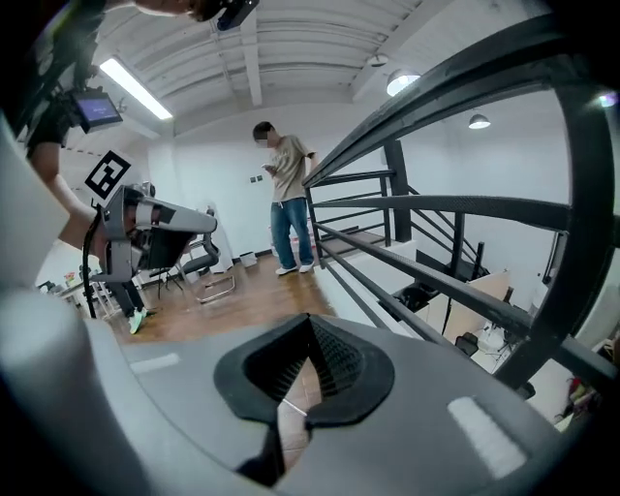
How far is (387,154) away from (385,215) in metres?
0.663

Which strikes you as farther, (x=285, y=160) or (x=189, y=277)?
(x=189, y=277)

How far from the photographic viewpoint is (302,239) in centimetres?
152.2

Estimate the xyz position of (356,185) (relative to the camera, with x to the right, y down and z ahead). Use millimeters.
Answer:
(789, -956, 2330)

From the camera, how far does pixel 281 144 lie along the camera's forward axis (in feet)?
4.058

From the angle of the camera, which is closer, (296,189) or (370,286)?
(370,286)

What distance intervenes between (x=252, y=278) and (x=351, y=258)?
1.180 m

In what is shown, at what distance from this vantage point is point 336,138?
2.109 metres

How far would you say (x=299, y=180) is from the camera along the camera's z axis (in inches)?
53.58

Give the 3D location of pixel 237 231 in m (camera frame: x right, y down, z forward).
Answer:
(-1.187, -0.173, 2.256)

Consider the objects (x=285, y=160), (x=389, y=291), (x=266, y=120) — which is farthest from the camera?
(x=266, y=120)

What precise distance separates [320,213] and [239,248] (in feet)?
4.899

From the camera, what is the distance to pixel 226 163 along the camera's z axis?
1.935 m

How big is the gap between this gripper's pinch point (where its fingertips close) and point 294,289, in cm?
126.4

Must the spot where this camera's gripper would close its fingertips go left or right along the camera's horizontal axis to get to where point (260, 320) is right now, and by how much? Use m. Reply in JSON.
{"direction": "left", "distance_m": 0.360}

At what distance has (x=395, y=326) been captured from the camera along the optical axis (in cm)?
53.1

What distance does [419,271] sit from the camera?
0.936ft

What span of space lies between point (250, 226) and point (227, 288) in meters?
1.098

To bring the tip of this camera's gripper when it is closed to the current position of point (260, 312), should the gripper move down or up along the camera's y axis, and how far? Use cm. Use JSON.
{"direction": "down", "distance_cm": 51.1}

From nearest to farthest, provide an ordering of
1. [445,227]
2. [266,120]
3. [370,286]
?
[370,286] < [266,120] < [445,227]

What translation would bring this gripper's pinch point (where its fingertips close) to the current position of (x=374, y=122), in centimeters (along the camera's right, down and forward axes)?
(15.9, -33.3, 16.3)

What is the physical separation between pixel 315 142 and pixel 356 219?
1484 mm

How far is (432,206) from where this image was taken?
215mm

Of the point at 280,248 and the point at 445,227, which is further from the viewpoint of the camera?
the point at 445,227

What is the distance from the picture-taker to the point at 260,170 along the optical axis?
2.081m

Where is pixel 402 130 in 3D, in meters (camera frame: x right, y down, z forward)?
(0.194, -0.233, 0.230)

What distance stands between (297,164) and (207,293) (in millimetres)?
1762
